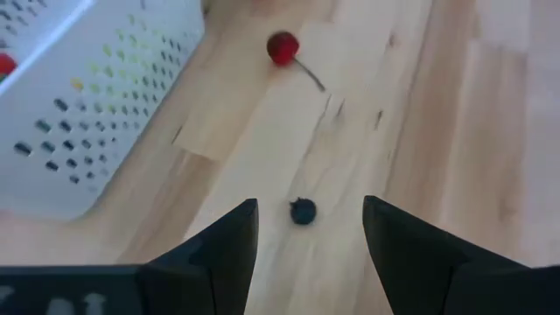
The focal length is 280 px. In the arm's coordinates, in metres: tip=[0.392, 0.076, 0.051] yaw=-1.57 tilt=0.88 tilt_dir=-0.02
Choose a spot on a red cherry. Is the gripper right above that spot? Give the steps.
Red cherry: at (282, 48)
Where the gripper would land: (298, 245)
Gap right in the picture ~ -0.011 m
Gap up in the picture ~ 0.130 m
Picture right, in the arm's axes = (cos(yaw), sin(yaw)) = (cos(-1.57), sin(-1.57)) = (0.001, -1.000)
Picture up, in the arm's axes = (-sin(yaw), cos(yaw)) = (1.000, 0.001)
Move = gap right * picture right + gap up * picture up = -0.011 * (0.001, -1.000) + 0.130 * (1.000, 0.001) = (0.130, 0.011) m
Target = tip + move = (0.392, 0.076) + (0.130, 0.011) = (0.522, 0.087) m
Length of the move = sqrt(0.130**2 + 0.011**2) = 0.130 m
Lined up (within 0.02 m)? 0.130 >= 0.02, so no
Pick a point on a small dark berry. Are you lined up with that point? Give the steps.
Small dark berry: at (303, 211)
Where the gripper would land: (298, 245)
Gap right in the picture ~ 0.002 m
Gap up in the picture ~ 0.015 m
Picture right, in the arm's axes = (cos(yaw), sin(yaw)) = (cos(-1.57), sin(-1.57)) = (0.001, -1.000)
Picture up, in the arm's axes = (-sin(yaw), cos(yaw)) = (1.000, 0.001)
Move = gap right * picture right + gap up * picture up = 0.002 * (0.001, -1.000) + 0.015 * (1.000, 0.001) = (0.015, -0.002) m
Target = tip + move = (0.392, 0.076) + (0.015, -0.002) = (0.407, 0.074) m
Length of the move = sqrt(0.015**2 + (-0.002)**2) = 0.015 m
Lined up (within 0.02 m)? 0.015 < 0.02, so yes
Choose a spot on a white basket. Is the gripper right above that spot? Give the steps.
White basket: at (83, 96)
Where the gripper would land: (298, 245)
Gap right in the picture ~ -0.100 m
Gap up in the picture ~ 0.049 m
Picture right, in the arm's axes = (cos(yaw), sin(yaw)) = (cos(-1.57), sin(-1.57)) = (0.001, -1.000)
Picture up, in the arm's axes = (-sin(yaw), cos(yaw)) = (1.000, 0.001)
Move = gap right * picture right + gap up * picture up = -0.100 * (0.001, -1.000) + 0.049 * (1.000, 0.001) = (0.049, 0.100) m
Target = tip + move = (0.392, 0.076) + (0.049, 0.100) = (0.441, 0.176) m
Length of the move = sqrt(0.049**2 + 0.100**2) = 0.111 m
Lined up (within 0.02 m)? 0.111 >= 0.02, so no
